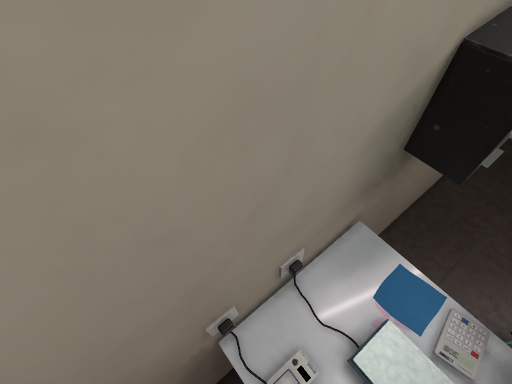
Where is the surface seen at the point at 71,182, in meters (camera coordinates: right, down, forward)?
(-0.134, -0.007, 0.206)

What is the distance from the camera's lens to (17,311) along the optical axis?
0.253 m

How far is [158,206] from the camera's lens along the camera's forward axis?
0.284 meters

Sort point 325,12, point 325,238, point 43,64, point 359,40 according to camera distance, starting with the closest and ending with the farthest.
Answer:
1. point 43,64
2. point 325,12
3. point 359,40
4. point 325,238

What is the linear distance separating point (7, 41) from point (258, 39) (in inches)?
6.40

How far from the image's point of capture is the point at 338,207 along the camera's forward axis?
731 mm

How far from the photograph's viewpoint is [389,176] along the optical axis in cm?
88.4

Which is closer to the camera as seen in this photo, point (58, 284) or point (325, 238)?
point (58, 284)

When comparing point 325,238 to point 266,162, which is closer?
point 266,162

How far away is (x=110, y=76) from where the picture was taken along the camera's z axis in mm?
177

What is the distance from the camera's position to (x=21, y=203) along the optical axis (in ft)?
0.632

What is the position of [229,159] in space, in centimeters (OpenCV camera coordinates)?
(-2.9, -3.5, 30.9)

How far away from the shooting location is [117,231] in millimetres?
269

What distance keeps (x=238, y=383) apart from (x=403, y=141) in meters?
1.316

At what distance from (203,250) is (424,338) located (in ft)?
2.342

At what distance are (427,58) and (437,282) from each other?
4.917ft

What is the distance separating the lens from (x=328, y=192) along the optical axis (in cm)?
60.0

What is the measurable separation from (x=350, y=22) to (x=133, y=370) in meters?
0.654

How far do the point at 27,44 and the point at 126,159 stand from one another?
96mm

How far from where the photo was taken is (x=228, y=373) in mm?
1394

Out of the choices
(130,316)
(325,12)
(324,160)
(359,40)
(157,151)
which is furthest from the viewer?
(324,160)

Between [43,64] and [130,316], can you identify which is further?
[130,316]

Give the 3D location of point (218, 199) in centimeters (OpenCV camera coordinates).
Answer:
(-4.6, 0.9, 34.6)
